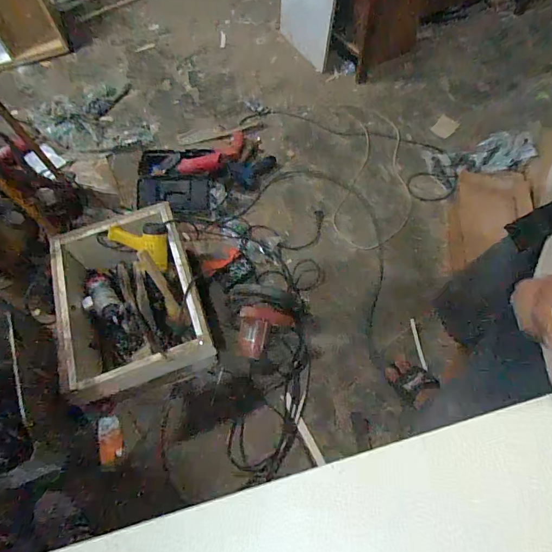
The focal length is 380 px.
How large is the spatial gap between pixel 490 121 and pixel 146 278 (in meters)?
1.622

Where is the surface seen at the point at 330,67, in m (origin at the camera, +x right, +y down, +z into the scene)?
(0.303, -1.158, 2.082)

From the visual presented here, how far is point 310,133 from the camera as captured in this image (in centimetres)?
176.4

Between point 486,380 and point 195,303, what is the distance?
2.821 feet

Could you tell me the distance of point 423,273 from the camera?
1.352 meters

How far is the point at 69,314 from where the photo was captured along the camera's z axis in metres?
1.112

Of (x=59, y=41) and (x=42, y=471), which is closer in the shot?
(x=42, y=471)

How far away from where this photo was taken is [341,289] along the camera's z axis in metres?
1.354

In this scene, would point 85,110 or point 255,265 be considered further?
point 85,110

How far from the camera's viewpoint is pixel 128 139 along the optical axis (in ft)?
5.580

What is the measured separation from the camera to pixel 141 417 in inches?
45.00

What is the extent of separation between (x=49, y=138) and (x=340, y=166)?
4.288ft

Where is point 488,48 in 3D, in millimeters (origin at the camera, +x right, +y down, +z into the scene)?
(1047, -1122, 1843)

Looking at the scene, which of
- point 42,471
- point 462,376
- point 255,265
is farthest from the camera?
point 255,265

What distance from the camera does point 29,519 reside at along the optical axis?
2.967ft

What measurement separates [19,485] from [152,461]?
0.309 m

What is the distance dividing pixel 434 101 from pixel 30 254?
1.830m

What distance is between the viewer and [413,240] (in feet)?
4.724

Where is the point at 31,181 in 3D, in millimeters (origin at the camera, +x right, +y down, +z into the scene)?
(-869, -337, 1350)

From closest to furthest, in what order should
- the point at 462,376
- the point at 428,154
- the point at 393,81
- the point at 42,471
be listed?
the point at 42,471 → the point at 462,376 → the point at 428,154 → the point at 393,81

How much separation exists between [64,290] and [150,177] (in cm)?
59.7

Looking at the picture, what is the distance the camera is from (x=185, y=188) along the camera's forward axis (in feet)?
4.947

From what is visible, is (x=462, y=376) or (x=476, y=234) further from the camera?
(x=476, y=234)
